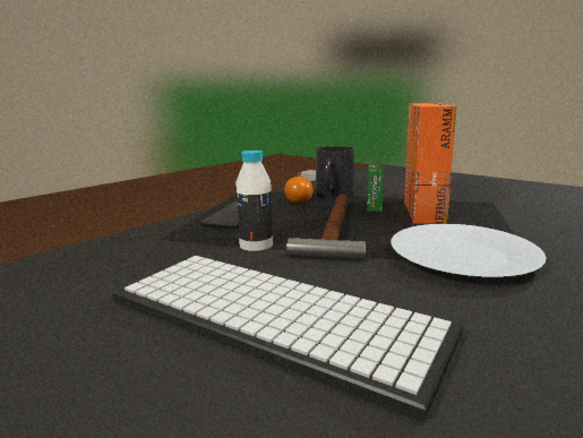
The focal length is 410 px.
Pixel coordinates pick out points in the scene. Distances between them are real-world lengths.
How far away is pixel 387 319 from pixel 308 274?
0.531ft

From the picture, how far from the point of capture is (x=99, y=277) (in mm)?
555

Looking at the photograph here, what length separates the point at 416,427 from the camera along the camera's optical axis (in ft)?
0.98

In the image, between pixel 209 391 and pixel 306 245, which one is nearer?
pixel 209 391

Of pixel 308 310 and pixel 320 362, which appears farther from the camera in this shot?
pixel 308 310

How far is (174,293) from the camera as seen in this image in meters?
0.47

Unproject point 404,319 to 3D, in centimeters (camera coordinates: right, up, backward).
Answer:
(11.1, -9.8, -40.5)

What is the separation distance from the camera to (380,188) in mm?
800

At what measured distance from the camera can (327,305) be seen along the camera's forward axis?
1.425 ft

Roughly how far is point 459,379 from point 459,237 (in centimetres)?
34.1

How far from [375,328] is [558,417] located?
15.2 cm

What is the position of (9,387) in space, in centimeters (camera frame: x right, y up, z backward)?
(-23.2, -13.9, -35.5)

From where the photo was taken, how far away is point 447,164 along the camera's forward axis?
696 mm

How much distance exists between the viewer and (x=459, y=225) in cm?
66.8

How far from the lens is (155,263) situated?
1.959 feet

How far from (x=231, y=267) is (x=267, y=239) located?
11.3cm

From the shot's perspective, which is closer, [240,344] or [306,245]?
[240,344]
